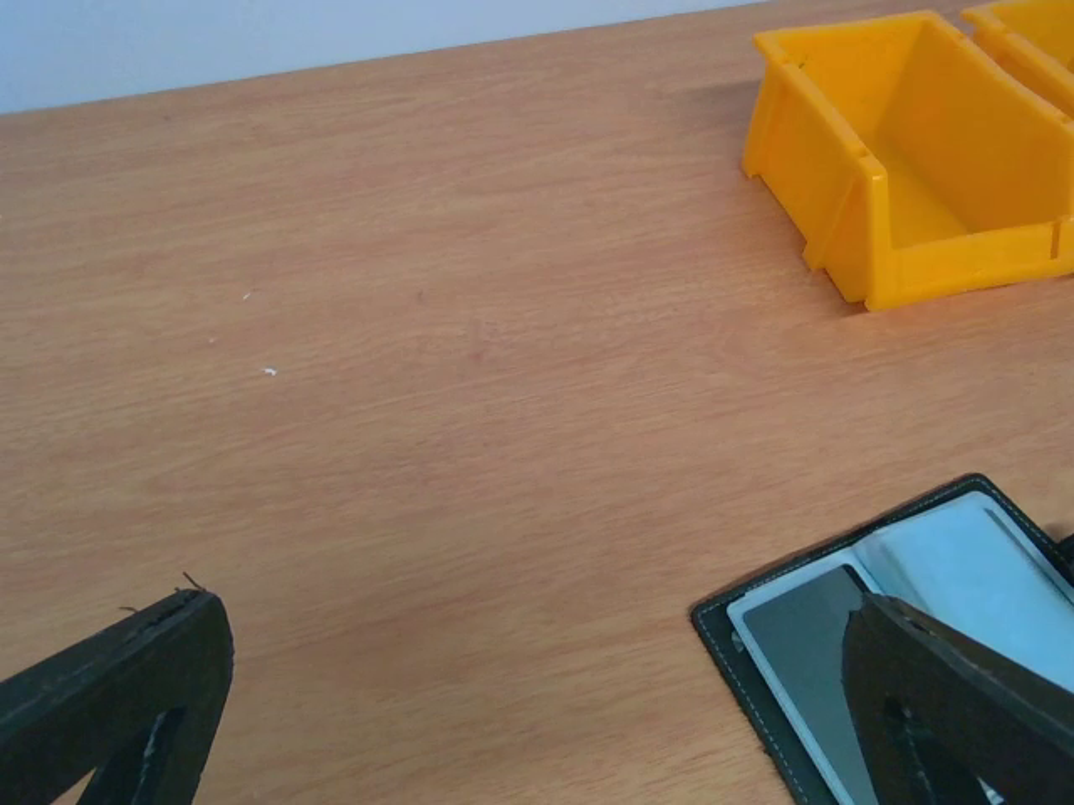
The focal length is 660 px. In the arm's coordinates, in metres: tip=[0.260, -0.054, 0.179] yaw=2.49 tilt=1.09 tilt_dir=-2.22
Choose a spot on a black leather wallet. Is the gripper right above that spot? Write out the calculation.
Black leather wallet: at (710, 619)
Spot straight below the gripper: (537, 777)
Offset right in the picture ≈ 0.070 m
Offset up in the picture ≈ 0.056 m
Picture right, in the arm's axes = (cos(yaw), sin(yaw)) = (cos(2.49), sin(2.49)) = (-0.795, 0.606)
Picture up, in the arm's axes = (-sin(yaw), cos(yaw)) = (-0.606, -0.795)
Move = offset right * picture right + offset up * picture up = 0.070 * (-0.795, 0.606) + 0.056 * (-0.606, -0.795) = (-0.090, -0.002) m
Goal = tip + move = (0.260, -0.054) + (-0.090, -0.002) = (0.170, -0.056) m
Distance to move = sqrt((-0.090)^2 + (-0.002)^2) = 0.090 m
Lined up (within 0.02 m)? 0.090 >= 0.02, so no
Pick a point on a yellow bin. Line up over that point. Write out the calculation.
Yellow bin: at (918, 168)
Spot straight below the gripper: (537, 777)
Offset right in the picture ≈ 0.243 m
Offset up in the picture ≈ 0.345 m
Picture right, in the arm's axes = (cos(yaw), sin(yaw)) = (cos(2.49), sin(2.49)) = (-0.795, 0.606)
Picture up, in the arm's axes = (-sin(yaw), cos(yaw)) = (-0.606, -0.795)
Move = offset right * picture right + offset up * picture up = 0.243 * (-0.795, 0.606) + 0.345 * (-0.606, -0.795) = (-0.402, -0.127) m
Goal = tip + move = (0.260, -0.054) + (-0.402, -0.127) = (-0.142, -0.181) m
Distance to move = sqrt((-0.402)^2 + (-0.127)^2) = 0.422 m
Lined up before the move (within 0.02 m)? 0.422 >= 0.02, so no
